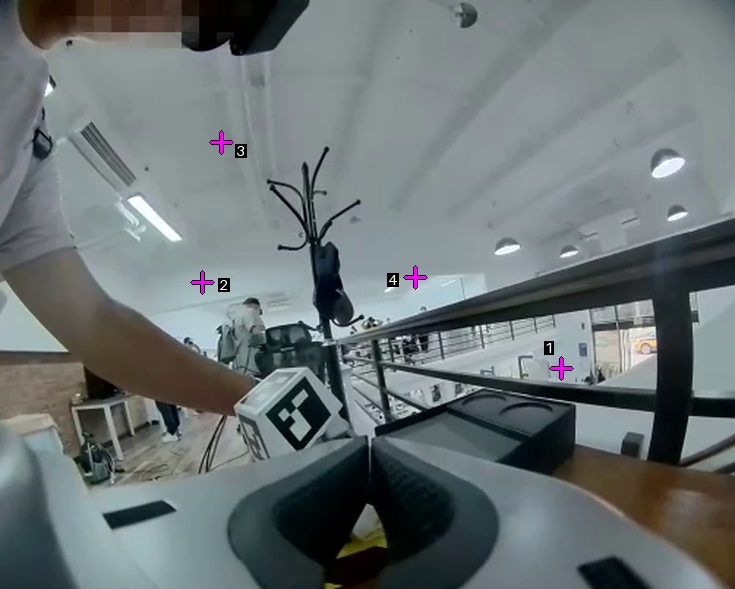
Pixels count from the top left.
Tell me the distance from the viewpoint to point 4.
~5.59 m.
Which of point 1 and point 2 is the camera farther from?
Point 1.
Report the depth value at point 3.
~2.35 m.
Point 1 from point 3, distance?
~9.13 m.
